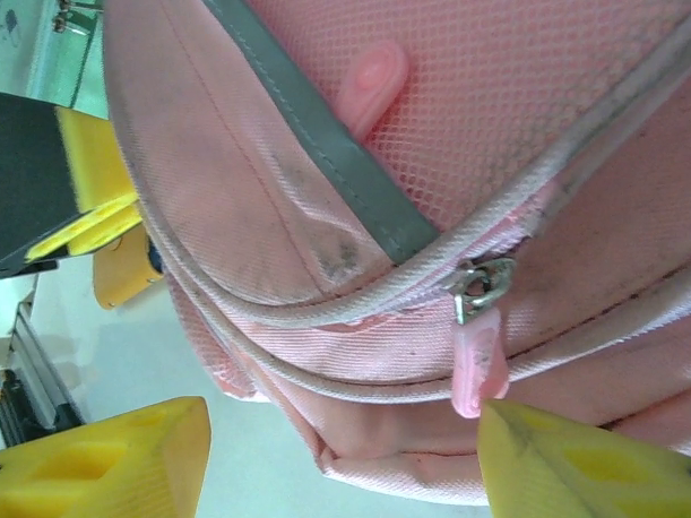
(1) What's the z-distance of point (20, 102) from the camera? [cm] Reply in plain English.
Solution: The distance between the lens and point (20, 102) is 13.7 cm.
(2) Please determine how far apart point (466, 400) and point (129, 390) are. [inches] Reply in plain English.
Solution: Between point (466, 400) and point (129, 390), the distance is 15.5 in.
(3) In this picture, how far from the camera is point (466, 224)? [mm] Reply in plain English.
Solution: From where the picture was taken, point (466, 224) is about 78 mm away.
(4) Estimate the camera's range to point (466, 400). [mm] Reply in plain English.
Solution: The camera is separated from point (466, 400) by 105 mm.
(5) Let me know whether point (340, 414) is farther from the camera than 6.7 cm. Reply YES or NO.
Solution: YES
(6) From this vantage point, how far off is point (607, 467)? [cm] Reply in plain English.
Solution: Relative to the camera, point (607, 467) sits at a depth of 7.1 cm.
